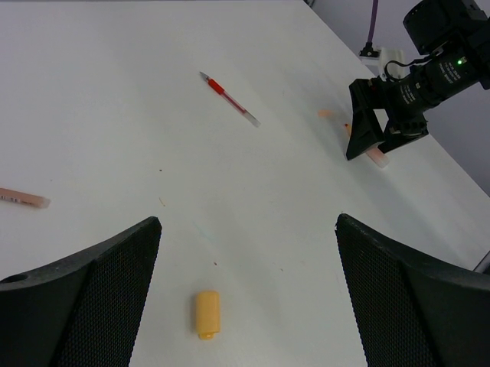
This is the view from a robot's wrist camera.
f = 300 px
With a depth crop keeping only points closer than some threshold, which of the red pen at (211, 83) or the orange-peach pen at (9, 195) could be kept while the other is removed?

the orange-peach pen

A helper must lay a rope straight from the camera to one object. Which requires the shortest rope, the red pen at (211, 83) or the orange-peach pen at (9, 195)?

the orange-peach pen

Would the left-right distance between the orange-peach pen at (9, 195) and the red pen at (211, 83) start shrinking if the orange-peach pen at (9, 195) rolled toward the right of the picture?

yes

